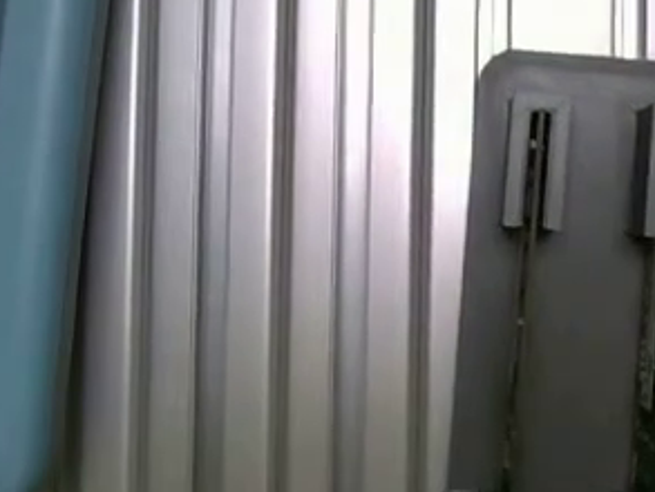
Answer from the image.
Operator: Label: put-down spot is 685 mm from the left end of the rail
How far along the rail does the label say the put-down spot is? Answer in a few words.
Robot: 685 mm from the left end
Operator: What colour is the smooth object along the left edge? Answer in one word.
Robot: Blue
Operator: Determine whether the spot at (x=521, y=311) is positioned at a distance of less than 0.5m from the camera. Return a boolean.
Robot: True
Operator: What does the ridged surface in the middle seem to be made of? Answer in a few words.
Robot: Shiny metal, by the look of it
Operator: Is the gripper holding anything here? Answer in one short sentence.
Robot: Nothing can be seen held in a gripper.
